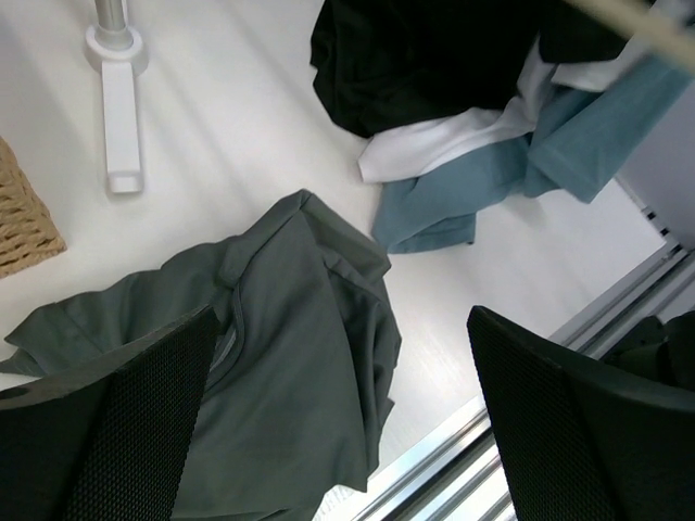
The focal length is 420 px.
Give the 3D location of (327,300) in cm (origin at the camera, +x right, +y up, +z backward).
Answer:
(-1.8, -2.9, -34.5)

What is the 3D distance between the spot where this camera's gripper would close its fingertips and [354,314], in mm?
224

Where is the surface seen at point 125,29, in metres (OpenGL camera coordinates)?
(-0.232, 0.243, -0.434)

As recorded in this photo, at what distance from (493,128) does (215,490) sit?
45.7cm

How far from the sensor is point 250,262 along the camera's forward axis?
34.7 centimetres

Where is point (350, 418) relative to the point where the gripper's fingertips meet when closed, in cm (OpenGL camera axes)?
(0.3, -10.0, -17.8)

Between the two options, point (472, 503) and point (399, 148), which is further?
point (399, 148)

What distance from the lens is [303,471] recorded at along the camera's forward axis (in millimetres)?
306

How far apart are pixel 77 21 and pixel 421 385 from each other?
545mm

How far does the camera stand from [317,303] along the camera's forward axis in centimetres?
34.2

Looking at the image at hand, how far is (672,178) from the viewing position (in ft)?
2.043

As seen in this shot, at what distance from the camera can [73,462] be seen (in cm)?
7.2

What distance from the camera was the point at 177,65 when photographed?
1.582ft

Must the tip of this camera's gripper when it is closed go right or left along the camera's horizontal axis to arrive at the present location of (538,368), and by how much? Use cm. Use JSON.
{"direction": "right", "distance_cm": 4.7}

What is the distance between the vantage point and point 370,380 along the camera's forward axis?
344mm

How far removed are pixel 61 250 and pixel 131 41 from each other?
0.238 metres

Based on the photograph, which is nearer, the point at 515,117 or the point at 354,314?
the point at 354,314

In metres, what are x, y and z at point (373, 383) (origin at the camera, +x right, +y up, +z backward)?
(0.020, -0.098, -0.347)

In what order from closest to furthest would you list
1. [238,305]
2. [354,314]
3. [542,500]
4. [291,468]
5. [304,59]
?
[542,500]
[291,468]
[238,305]
[354,314]
[304,59]

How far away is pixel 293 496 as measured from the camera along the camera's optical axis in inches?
11.90

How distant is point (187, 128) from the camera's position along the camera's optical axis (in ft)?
1.486

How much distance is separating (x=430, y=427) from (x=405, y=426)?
2.5 centimetres

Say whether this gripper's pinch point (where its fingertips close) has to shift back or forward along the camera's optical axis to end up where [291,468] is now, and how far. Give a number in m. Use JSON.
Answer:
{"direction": "forward", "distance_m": 0.154}

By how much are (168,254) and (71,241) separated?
0.274ft

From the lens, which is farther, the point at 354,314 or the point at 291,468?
the point at 354,314

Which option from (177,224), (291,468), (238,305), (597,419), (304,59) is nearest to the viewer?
(597,419)

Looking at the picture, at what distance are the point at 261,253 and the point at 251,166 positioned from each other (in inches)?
5.91
